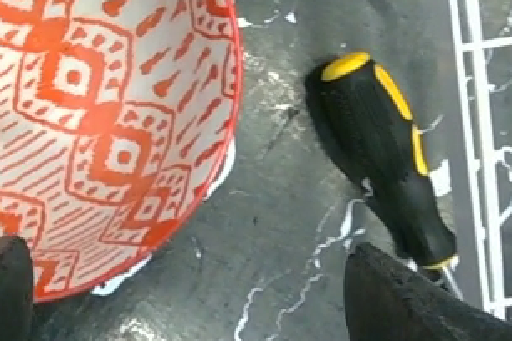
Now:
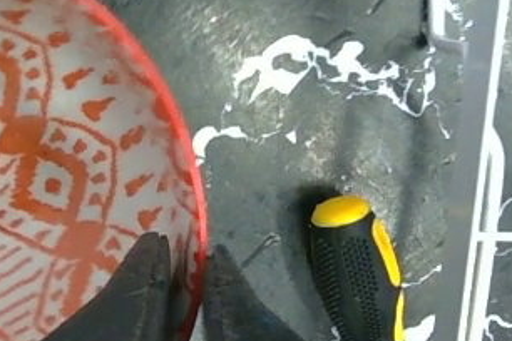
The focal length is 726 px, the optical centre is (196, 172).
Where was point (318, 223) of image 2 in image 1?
[328, 77]
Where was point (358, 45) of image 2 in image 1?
out of view
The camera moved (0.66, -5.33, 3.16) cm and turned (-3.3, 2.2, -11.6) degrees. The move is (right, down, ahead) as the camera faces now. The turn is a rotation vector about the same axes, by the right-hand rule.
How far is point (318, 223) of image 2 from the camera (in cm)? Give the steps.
Match in image 1: (328, 77)
Lens distortion: small
Without the rotation = (328, 77) rotated by (3.3, -2.2, 11.6) degrees = (321, 61)
Parallax in y = 61 - 223 = -162 px
Pixels from centre = 61 - 172 = -111 px
Depth = (focal length · move down - pixels from centre · move ahead) / parallax = (726 · (-5.33) - (-111) · 3.16) / (-162) = (-3869.58 - (-350.76)) / (-162) = -3518.82 / (-162) = 21.7 cm
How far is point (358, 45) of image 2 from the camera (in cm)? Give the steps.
Match in image 1: out of view, so can't triangulate
Depth ≈ 23.0 cm
